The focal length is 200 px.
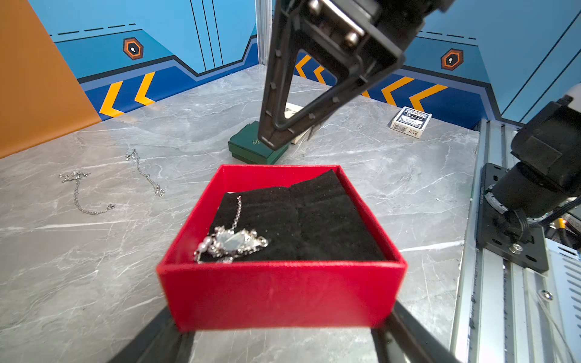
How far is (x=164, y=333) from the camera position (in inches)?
2.42

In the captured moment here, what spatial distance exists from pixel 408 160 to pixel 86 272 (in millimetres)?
523

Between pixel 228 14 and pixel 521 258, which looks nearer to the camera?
pixel 521 258

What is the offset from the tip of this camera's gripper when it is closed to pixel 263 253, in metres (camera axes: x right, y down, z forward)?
(-0.009, -0.021, -0.009)

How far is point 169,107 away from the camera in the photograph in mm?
526

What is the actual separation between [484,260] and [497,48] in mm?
460

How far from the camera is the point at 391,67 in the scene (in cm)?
9.7

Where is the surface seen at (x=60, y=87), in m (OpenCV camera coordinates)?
(-0.474, -0.180, 0.430)

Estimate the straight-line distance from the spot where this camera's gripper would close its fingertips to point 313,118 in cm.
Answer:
8.7

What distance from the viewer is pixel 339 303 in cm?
7.0

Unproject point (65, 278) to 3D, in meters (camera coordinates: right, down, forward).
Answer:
(-0.255, 0.110, 0.237)

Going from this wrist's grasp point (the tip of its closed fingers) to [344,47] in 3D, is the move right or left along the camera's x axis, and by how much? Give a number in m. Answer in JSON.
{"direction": "right", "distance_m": 0.029}

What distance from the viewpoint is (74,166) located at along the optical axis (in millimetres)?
367

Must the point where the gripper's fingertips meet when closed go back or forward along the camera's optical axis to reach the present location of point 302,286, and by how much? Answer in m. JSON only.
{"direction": "back", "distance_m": 0.028}

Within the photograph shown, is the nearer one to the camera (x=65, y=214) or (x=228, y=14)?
(x=65, y=214)

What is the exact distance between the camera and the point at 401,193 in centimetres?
34.1

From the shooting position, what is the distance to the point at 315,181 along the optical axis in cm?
13.2

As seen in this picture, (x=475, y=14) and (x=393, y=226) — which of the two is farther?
(x=475, y=14)

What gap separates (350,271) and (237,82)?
0.684m

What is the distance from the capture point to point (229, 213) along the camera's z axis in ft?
0.374

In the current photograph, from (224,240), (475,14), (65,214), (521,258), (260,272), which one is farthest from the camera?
(475,14)

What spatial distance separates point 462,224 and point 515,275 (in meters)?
0.073

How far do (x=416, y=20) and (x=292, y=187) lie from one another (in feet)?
0.332

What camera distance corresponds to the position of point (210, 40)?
646 mm

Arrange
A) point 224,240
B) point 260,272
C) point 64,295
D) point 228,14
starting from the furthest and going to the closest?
1. point 228,14
2. point 64,295
3. point 224,240
4. point 260,272

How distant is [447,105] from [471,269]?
46.0cm

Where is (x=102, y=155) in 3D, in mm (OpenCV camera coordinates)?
(-348, -40, 390)
